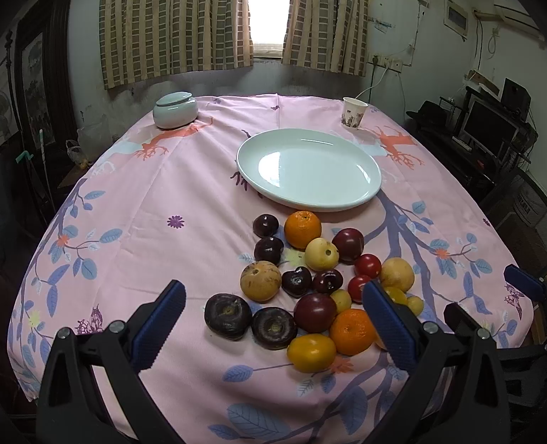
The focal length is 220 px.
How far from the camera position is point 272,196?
0.293 meters

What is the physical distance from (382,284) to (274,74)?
4.041 feet

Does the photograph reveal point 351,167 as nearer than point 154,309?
No

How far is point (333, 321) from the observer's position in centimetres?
18.5

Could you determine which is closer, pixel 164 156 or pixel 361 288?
pixel 361 288

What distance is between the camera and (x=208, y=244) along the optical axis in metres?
0.269

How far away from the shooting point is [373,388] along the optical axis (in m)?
0.133

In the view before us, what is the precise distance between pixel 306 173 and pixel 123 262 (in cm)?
32.6

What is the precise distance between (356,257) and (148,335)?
23.2 centimetres

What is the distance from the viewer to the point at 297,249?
272 mm

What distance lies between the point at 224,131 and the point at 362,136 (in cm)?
36.6

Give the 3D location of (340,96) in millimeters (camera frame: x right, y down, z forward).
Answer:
(408, -769, 1135)

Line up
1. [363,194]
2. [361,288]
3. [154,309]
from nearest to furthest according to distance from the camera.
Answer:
[154,309], [361,288], [363,194]

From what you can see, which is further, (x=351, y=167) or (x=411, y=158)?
(x=411, y=158)

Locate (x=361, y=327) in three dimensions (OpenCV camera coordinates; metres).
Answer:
(0.080, 0.096, 0.170)

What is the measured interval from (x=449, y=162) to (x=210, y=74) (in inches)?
55.49

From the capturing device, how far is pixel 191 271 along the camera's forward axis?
24.0 cm

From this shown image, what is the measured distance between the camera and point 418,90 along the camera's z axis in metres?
1.053

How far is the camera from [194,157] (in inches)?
16.29

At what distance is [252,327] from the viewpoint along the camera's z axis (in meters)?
0.187

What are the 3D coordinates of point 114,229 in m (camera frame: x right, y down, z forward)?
(-0.243, 0.013, 0.271)

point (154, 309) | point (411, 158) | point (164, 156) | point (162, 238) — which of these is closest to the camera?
point (154, 309)

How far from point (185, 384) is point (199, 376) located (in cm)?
1.6
